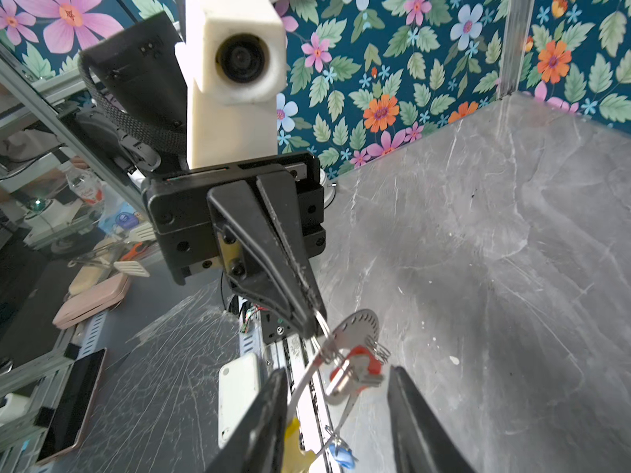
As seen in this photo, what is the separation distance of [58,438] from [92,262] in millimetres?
390

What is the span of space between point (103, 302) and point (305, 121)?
63.3cm

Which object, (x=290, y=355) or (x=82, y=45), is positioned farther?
(x=82, y=45)

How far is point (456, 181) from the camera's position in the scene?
0.554 m

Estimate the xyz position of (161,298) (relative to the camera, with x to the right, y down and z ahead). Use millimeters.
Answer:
(-348, 132, 643)

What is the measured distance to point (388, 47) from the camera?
23.98 inches

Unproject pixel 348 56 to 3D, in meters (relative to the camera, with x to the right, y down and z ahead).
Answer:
(0.079, -0.395, 0.603)

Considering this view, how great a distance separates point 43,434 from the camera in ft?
1.707

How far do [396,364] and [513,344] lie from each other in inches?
6.25

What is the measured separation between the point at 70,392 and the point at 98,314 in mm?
174

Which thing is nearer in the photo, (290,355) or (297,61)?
(290,355)

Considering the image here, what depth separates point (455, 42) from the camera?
2.066 feet

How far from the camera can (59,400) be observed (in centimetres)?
55.4

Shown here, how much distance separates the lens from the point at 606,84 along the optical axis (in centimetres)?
49.4

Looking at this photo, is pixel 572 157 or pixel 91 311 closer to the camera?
pixel 572 157

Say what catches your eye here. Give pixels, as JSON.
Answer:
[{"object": "keyring", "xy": [305, 378]}]

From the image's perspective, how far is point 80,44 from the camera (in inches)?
19.64

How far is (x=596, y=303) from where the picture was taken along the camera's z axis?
0.334m
